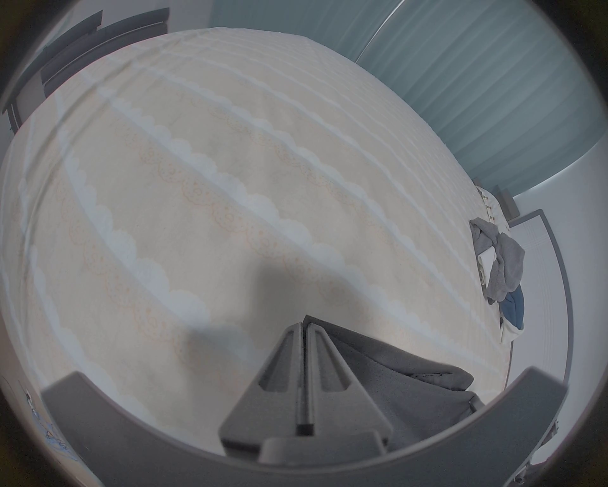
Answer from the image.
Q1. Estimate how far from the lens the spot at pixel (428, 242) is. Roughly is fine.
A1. Around 19 centimetres.

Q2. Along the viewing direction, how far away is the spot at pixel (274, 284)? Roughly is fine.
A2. Around 10 centimetres.

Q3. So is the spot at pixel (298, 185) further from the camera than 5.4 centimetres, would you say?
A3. Yes.

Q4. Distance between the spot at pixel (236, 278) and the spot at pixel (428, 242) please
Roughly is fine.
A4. Around 23 centimetres.

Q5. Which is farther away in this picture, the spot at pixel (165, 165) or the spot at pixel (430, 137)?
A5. The spot at pixel (430, 137).

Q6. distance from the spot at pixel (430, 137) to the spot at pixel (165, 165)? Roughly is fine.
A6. Around 87 centimetres.

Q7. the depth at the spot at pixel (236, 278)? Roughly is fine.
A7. Around 9 centimetres.

